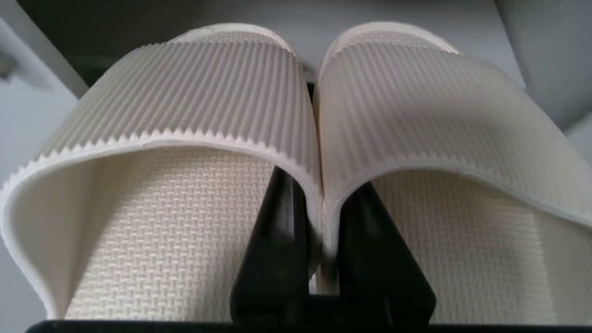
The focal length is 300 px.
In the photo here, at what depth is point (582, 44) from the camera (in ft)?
0.844

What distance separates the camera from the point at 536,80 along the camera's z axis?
305mm

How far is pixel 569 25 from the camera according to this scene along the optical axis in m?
0.270

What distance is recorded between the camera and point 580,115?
0.254m

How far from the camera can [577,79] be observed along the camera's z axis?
10.20 inches

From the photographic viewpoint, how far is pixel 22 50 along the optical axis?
205mm

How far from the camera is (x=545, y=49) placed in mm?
295

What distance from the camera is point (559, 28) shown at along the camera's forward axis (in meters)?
0.280
